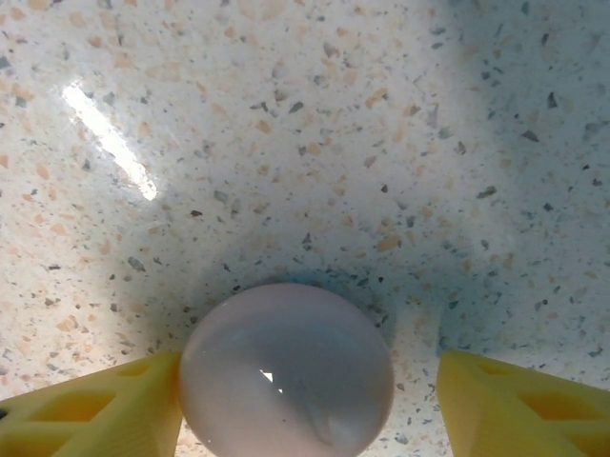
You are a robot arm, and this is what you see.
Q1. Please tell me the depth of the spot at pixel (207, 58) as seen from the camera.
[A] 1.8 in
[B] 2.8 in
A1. [B] 2.8 in

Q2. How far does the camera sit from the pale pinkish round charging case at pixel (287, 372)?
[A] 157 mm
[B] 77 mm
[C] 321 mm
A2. [B] 77 mm

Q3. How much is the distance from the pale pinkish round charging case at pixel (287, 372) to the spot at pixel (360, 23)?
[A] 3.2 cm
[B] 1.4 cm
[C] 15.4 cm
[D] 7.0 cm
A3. [D] 7.0 cm

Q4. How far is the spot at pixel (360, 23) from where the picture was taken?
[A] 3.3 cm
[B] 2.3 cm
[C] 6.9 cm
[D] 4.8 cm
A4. [C] 6.9 cm

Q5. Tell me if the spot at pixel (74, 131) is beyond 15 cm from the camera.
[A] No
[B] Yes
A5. [A] No

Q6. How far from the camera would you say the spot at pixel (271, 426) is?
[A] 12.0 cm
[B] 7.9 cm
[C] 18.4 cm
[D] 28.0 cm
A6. [B] 7.9 cm

